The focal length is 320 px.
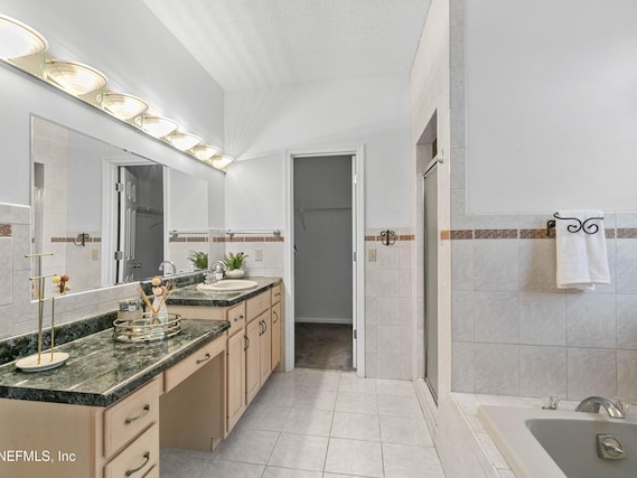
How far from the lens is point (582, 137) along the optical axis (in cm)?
164

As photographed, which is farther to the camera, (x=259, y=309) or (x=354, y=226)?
(x=354, y=226)

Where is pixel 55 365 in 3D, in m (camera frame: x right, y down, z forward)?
(-0.90, 0.43, 1.07)

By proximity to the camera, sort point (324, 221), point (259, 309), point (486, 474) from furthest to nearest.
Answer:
point (324, 221), point (259, 309), point (486, 474)

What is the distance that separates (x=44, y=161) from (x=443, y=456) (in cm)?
242

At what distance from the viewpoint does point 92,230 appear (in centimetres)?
157

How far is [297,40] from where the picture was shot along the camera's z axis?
2.42 metres

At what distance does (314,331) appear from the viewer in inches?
167

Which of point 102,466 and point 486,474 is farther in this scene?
point 486,474

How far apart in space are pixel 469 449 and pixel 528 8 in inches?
83.8

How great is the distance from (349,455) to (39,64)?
244 centimetres

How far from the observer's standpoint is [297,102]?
3050mm

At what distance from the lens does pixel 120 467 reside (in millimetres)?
972

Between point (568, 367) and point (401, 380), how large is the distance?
1.46 m

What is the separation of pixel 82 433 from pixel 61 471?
14 cm

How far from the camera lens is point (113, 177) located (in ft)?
5.67

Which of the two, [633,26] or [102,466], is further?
[633,26]

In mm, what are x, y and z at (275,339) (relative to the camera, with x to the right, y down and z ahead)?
(-375, 880, 2790)

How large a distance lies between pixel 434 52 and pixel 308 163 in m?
2.87

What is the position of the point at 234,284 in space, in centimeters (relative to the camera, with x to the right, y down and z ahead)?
(-68, 37, 257)

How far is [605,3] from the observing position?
64.1 inches

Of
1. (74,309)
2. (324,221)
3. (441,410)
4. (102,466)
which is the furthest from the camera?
(324,221)

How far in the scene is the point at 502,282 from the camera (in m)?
1.68
